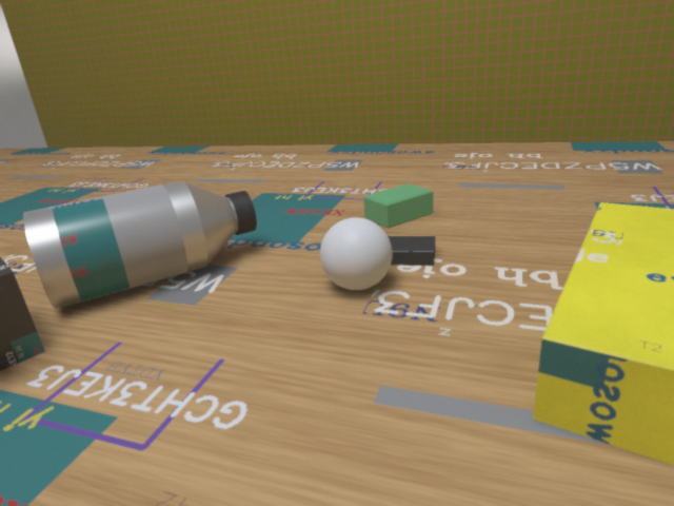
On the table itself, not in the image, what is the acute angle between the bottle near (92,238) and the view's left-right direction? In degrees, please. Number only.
30
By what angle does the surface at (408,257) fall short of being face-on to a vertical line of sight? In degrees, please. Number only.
89
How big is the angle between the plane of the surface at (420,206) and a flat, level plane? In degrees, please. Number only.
90
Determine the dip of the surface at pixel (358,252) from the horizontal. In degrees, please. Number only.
64
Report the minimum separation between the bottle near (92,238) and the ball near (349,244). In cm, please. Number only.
7
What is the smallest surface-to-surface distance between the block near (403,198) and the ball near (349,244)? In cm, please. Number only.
7
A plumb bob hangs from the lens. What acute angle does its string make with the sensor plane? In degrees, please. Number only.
24
